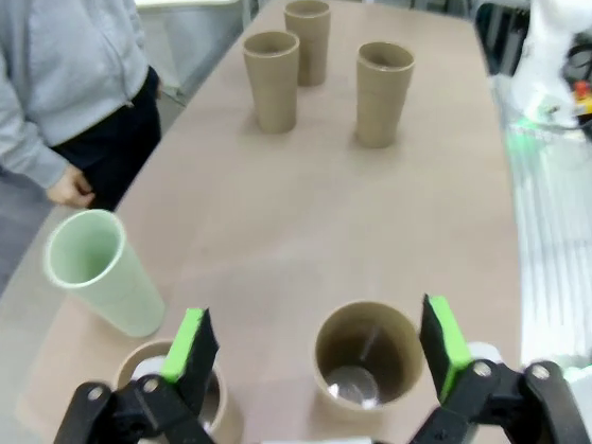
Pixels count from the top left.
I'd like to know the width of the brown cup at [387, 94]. It measures about 7.1 centimeters.
